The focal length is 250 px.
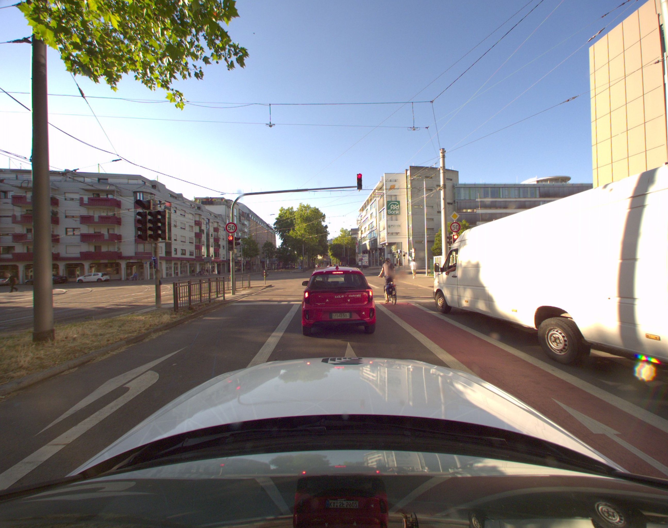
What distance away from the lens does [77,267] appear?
42860mm

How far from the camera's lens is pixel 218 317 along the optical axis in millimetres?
7452

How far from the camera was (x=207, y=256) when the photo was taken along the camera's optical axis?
213 ft

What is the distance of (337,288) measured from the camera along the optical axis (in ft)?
17.1

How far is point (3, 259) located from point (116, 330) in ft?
182

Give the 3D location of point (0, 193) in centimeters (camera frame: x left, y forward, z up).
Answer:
(5111, 3776, 1026)

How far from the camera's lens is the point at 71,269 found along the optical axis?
4238 centimetres

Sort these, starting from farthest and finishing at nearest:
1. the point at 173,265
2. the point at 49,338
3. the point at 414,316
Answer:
1. the point at 173,265
2. the point at 414,316
3. the point at 49,338

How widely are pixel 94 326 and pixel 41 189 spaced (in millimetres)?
3042

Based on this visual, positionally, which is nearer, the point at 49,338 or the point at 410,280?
the point at 49,338

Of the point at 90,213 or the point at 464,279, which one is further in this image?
the point at 90,213

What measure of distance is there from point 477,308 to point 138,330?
778 cm

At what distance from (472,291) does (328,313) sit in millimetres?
3657

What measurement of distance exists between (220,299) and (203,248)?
58.5 m

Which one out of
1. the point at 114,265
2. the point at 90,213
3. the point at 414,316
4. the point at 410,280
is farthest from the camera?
the point at 114,265

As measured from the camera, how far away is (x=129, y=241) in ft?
135

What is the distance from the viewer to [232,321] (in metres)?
6.91

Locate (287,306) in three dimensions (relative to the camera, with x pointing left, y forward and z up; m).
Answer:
(1.93, 9.40, -1.62)

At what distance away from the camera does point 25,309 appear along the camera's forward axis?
35.9 ft

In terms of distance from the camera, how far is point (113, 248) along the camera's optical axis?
40546 millimetres

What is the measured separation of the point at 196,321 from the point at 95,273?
45.7m

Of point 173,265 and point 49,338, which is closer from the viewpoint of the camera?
point 49,338

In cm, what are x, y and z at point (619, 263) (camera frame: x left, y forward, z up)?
(-342, 305, -2)
